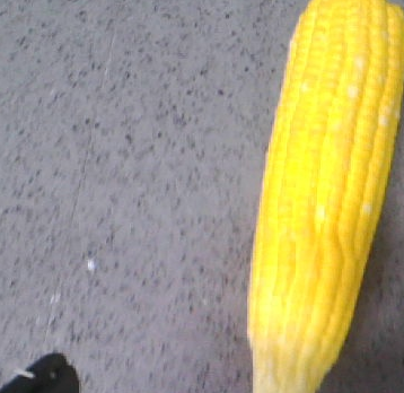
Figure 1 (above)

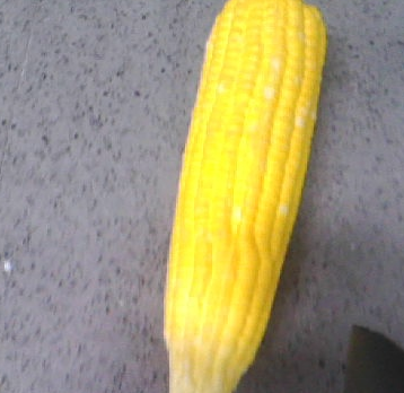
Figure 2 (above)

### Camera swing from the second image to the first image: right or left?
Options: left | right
left

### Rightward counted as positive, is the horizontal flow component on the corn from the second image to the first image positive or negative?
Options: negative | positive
positive

